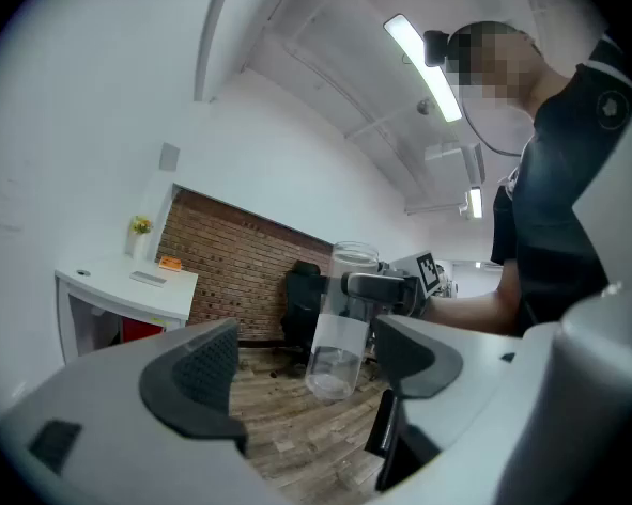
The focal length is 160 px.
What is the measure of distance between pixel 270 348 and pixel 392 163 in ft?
10.71

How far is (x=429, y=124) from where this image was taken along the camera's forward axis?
1571 mm

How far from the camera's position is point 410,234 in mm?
3402

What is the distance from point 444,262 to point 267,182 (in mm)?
5289

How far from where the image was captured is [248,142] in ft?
4.23

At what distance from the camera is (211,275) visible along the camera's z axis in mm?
1320

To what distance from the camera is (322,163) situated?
72.18 inches

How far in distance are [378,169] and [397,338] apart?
122.07 inches

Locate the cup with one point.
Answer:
(339, 321)

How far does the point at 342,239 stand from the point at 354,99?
71.42 inches

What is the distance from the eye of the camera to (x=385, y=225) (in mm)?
2723

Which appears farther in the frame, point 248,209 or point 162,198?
point 248,209

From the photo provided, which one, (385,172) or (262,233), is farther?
(385,172)

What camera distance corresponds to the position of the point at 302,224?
1.72 m

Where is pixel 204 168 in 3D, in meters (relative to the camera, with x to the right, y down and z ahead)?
(-0.944, -0.715, 1.096)

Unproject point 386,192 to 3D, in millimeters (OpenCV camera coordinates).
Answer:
(1309, -1093, 2737)

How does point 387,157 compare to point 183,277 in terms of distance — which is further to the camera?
point 387,157

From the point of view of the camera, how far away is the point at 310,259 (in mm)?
1973
